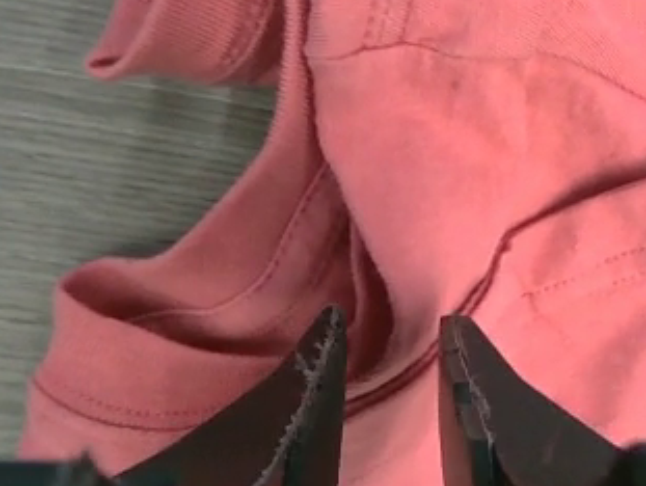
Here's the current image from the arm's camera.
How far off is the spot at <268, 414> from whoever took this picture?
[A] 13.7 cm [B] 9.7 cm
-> B
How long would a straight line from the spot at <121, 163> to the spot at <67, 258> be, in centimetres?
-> 2.3 cm.
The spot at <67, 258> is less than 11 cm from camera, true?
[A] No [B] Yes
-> A
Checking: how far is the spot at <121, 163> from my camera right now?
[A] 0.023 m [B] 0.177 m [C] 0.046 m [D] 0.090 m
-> B
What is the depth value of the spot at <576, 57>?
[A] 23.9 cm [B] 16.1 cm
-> B
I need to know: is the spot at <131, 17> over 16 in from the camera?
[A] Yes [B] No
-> B
